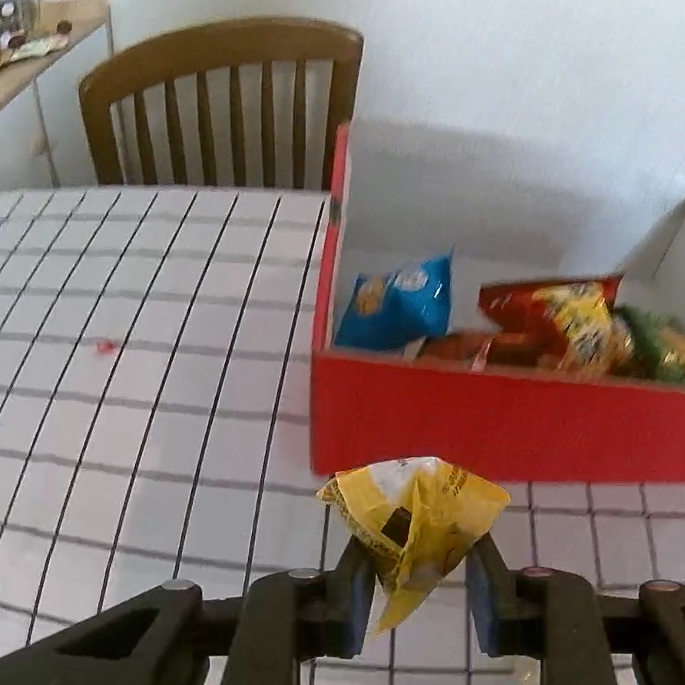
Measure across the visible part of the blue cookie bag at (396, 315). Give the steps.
Actual size ~ 4.7 cm
Endpoints: (386, 274), (404, 345)
Size in the image = sqrt((404 - 386)**2 + (345 - 274)**2) = 73 px
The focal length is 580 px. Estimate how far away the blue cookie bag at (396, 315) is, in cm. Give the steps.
Depth = focal length * actual size / size in the image = 580 * 4.7 / 73 = 37.3 cm
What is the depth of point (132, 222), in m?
0.43
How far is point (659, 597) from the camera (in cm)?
8.8
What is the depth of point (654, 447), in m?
0.30
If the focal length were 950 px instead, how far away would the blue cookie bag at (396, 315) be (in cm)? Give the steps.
Depth = focal length * actual size / size in the image = 950 * 4.7 / 73 = 61.2 cm
